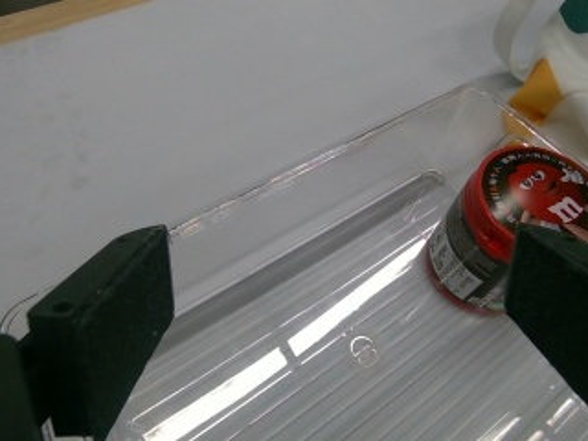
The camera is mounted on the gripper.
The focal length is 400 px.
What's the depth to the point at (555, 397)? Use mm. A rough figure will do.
209 mm
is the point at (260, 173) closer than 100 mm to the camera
no
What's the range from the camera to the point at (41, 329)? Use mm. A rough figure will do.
62 mm
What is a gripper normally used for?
It is used to grasp and move objects.
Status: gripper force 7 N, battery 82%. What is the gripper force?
7 N
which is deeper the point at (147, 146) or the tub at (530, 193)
the point at (147, 146)
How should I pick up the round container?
Hold it gently by its sides.
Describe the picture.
A dark jar with a red M&M's lid sits in a clear plastic tray on a pale surface, with black gripper fingers in front.
